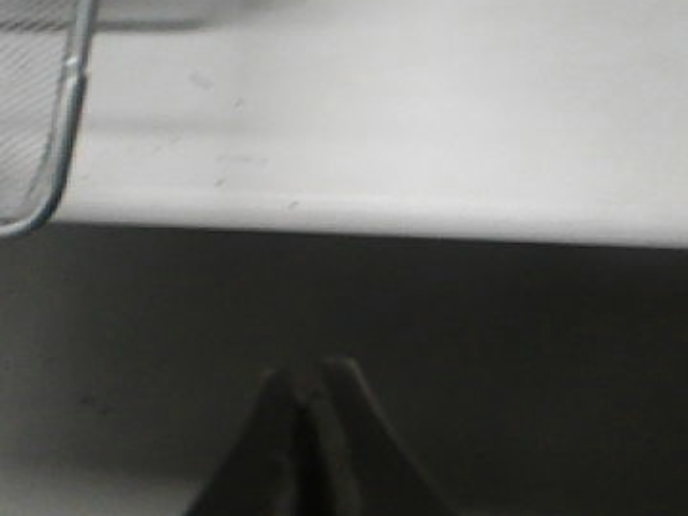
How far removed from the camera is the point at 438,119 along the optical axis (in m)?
0.371

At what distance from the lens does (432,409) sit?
1.073 meters

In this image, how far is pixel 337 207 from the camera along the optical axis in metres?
0.366

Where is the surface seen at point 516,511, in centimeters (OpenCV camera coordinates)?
(18.2, 26.6, 103.4)

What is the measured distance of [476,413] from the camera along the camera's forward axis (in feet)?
3.494

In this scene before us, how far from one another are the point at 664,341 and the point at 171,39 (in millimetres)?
801

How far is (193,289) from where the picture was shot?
45.40 inches

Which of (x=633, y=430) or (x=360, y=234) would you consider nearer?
(x=360, y=234)

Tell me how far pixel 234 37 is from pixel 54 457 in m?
0.854

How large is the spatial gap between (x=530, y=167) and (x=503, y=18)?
0.220 feet

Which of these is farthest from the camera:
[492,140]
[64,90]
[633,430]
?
[633,430]

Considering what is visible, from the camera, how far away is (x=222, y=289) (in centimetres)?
114.6

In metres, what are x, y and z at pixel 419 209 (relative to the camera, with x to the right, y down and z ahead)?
(0.029, -0.019, 0.361)

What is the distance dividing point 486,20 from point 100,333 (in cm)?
87.6

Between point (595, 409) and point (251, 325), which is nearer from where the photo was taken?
point (595, 409)

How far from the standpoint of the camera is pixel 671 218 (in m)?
0.347

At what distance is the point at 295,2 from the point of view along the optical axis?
1.303 ft

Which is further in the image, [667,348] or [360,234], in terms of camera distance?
[667,348]

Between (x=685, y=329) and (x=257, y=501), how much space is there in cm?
104.4

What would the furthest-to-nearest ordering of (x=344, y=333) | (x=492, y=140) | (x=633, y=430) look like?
(x=344, y=333) > (x=633, y=430) > (x=492, y=140)

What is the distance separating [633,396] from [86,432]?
623 mm

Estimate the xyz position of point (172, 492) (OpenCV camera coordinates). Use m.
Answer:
(-0.195, 0.265, 1.093)

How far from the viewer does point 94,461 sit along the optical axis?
111.6cm
